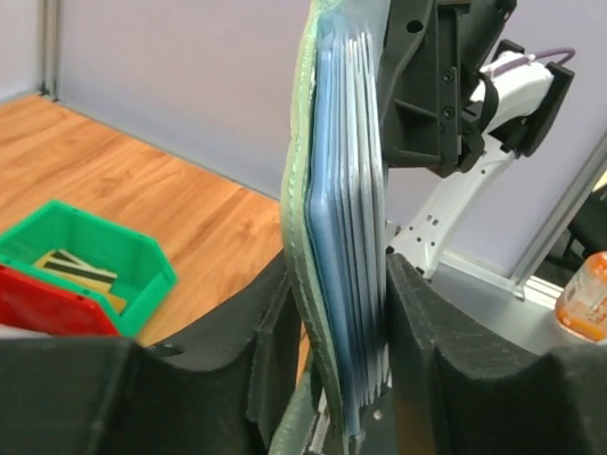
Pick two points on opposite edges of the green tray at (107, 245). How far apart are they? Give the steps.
Real span ≈ 18.6 cm
Opposite edges: (21, 221), (162, 300)
Span in pixels = √((162 − 21)² + (300 − 221)²) = 162 px
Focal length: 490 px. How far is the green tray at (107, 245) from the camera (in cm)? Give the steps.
Depth = focal length × real span / span in pixels = 490 × 18.6 / 162 = 56.3 cm
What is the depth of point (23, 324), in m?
0.532
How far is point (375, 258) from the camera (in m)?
0.108
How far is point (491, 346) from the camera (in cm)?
7.5
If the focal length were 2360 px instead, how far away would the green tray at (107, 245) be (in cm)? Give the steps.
Depth = focal length × real span / span in pixels = 2360 × 18.6 / 162 = 271.0 cm
